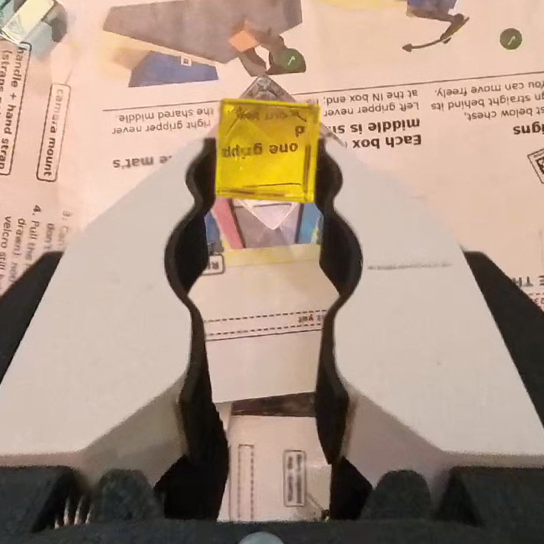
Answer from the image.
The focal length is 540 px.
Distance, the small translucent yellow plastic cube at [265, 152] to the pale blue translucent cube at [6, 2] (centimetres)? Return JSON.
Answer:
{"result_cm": 14.5}
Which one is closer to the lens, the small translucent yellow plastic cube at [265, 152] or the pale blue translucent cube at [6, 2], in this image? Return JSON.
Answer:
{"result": "small translucent yellow plastic cube"}
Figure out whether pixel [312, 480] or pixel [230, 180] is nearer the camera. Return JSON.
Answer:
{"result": "pixel [230, 180]"}
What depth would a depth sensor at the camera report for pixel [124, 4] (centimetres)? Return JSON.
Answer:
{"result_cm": 20.4}
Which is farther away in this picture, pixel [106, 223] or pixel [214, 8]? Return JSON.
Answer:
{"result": "pixel [214, 8]"}
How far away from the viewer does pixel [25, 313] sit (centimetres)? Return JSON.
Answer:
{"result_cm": 8.4}
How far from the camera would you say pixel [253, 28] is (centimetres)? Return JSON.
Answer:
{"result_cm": 20.5}
